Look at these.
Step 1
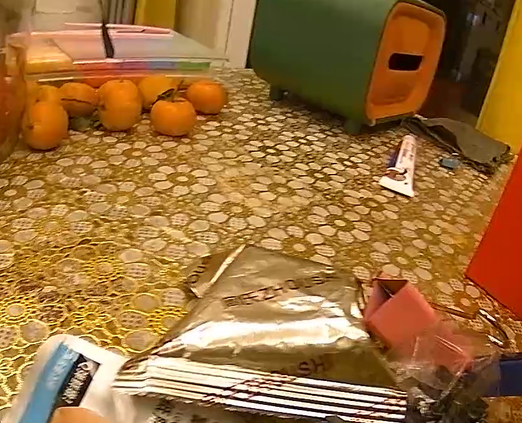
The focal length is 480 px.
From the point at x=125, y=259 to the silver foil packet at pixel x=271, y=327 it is 10.1 cm.
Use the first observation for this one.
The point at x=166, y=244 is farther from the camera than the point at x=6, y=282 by 5.3 cm.
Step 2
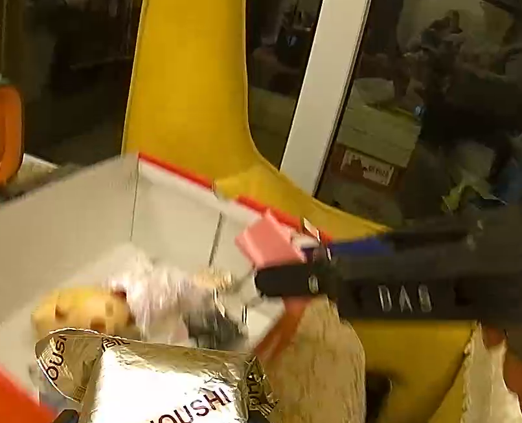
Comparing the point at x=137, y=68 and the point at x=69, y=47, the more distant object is the point at x=69, y=47.
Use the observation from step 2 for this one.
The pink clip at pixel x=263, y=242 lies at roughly 24.7 cm from the camera.
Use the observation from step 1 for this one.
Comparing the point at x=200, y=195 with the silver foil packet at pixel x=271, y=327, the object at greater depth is the point at x=200, y=195.
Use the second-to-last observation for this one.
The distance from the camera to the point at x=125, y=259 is 22.7 cm.
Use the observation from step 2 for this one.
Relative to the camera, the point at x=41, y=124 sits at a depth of 179.5 cm.
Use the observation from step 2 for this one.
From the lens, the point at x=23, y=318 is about 36.9 cm away.
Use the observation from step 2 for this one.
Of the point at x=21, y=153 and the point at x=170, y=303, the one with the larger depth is the point at x=21, y=153.
